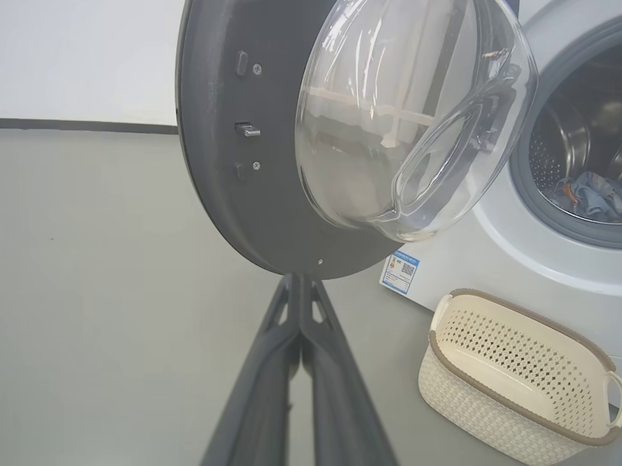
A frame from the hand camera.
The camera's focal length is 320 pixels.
<question>Estimate depth: point 484,428. (Unit: centimetres) Format: JSON</question>
<answer>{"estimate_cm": 46.8}</answer>
<question>So how far away from us is point 426,16 in this picture, in centimetres? Format: JSON</question>
<answer>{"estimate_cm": 24.7}</answer>
<question>At what distance from the camera does point 369,174 appear, in centimetres? Format: JSON</question>
<answer>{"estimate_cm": 30.2}</answer>
<question>Please tell me the depth of point 551,46 as seen from the camera. (Unit: centimetres) Format: JSON</question>
<answer>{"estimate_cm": 42.0}</answer>
<question>From where this photo was taken, how far away is point 63,307, in centimetres? Format: JSON</question>
<answer>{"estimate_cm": 62.1}</answer>
<question>Estimate how far from the lens point 344,307 is. (Unit: centimetres) Format: JSON</question>
<answer>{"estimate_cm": 67.1}</answer>
<question>Find the distance between point 473,408 and the camera. (Unit: centimetres) Format: JSON</question>
<answer>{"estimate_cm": 47.4}</answer>
